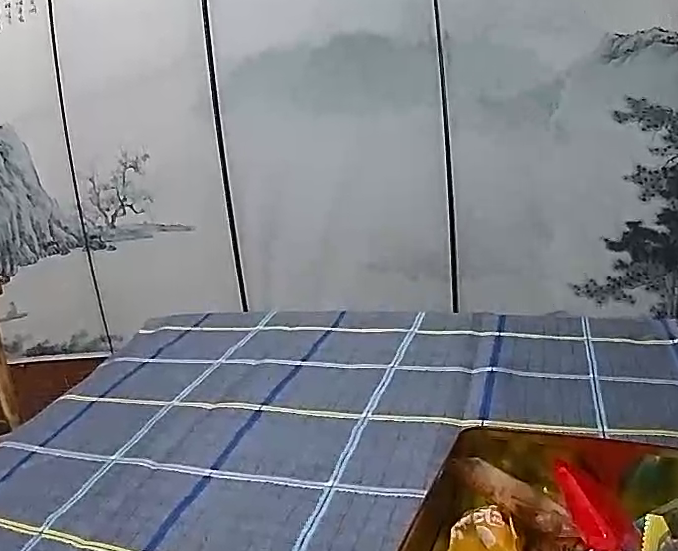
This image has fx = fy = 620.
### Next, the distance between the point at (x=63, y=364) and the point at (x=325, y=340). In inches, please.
50.7 inches

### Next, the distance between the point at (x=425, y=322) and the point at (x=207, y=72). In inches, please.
34.1 inches

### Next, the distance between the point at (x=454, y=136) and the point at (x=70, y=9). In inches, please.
40.1 inches

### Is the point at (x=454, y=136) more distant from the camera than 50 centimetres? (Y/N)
Y

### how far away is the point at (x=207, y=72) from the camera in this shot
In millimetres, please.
1314 millimetres

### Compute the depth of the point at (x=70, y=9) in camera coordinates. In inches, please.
54.4 inches

